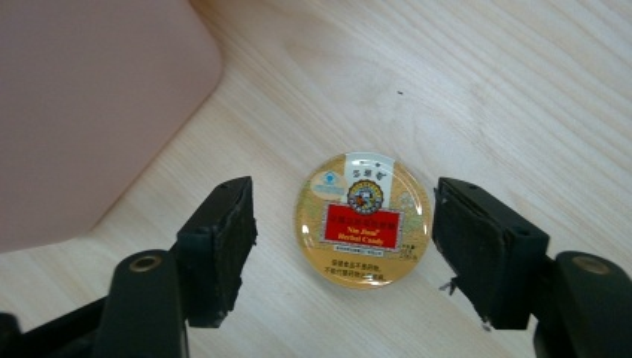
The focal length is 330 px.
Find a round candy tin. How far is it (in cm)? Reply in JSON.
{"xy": [362, 220], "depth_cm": 16.4}
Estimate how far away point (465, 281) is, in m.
0.084
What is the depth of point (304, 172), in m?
0.190
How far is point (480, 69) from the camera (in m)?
0.188
